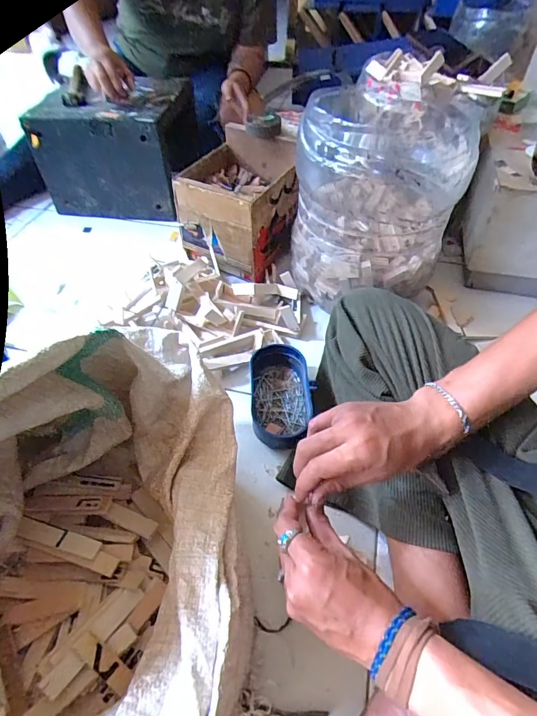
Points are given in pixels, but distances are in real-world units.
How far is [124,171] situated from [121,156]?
0.03 m

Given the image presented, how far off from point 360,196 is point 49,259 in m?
0.59

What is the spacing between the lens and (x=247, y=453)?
1.799 feet

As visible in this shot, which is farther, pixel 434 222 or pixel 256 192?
pixel 256 192

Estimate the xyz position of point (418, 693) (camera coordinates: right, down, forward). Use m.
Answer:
(0.103, 0.230, 0.281)

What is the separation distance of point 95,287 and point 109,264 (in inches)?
2.82

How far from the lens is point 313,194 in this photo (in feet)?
1.88

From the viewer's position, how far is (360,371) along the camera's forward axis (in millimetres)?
501

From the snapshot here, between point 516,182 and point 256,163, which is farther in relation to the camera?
point 256,163

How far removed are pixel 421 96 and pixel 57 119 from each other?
62.2 centimetres

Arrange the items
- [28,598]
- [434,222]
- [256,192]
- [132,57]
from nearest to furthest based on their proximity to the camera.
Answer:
[28,598]
[434,222]
[256,192]
[132,57]

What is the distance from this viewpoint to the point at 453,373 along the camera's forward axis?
400 mm

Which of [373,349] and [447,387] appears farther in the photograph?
[373,349]

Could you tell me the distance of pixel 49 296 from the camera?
713mm

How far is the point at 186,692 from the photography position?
0.985 ft

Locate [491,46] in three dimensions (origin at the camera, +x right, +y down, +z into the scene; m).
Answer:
(0.560, -0.782, 1.027)

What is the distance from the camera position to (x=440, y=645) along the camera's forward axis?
29.1cm

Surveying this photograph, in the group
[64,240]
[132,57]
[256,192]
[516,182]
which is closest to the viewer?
[516,182]

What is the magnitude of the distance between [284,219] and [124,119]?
334 mm

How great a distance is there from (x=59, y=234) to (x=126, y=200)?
0.510 ft

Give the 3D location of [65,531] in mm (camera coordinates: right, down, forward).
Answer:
(-213, 182, 430)

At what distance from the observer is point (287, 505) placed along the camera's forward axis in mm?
384

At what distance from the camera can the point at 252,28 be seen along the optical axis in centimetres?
97.3
